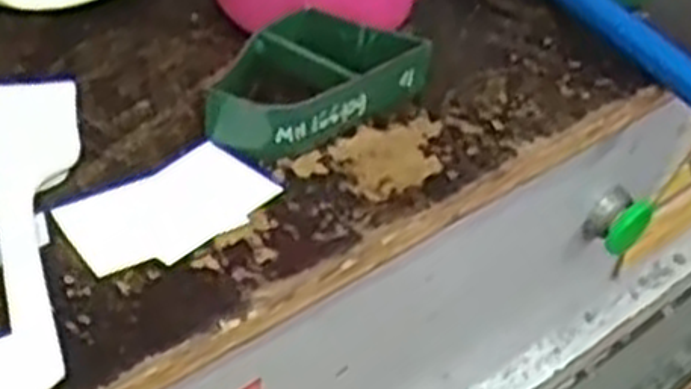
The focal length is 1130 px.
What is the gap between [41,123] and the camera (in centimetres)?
54.0

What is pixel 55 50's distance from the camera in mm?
608

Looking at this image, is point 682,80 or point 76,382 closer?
point 76,382

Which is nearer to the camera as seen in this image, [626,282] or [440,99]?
[440,99]

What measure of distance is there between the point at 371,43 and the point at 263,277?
17.3 centimetres

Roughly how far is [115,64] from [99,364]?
0.718 feet

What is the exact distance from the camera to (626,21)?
656 mm

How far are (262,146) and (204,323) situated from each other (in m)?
0.121

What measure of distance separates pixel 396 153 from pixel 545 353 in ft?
0.889

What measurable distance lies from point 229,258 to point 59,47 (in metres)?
0.189

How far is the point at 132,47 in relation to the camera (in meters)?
0.614

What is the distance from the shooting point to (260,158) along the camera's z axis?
0.556 m

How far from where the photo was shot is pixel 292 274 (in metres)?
0.495

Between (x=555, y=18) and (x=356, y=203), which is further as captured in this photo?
(x=555, y=18)

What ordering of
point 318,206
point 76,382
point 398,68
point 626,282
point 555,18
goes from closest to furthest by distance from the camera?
point 76,382 → point 318,206 → point 398,68 → point 555,18 → point 626,282

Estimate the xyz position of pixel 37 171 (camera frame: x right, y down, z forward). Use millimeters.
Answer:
(-142, -11, 512)

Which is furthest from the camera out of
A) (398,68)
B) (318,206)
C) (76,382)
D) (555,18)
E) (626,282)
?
(626,282)

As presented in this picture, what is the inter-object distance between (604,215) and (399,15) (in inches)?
7.16

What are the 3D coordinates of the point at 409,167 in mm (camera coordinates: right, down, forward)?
(31, -14, 566)

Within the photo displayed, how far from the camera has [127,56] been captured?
60.8cm

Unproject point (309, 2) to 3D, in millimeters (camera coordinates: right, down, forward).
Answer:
(-20, -105, 618)

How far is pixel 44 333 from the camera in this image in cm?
43.4

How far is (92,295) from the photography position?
46.6 centimetres
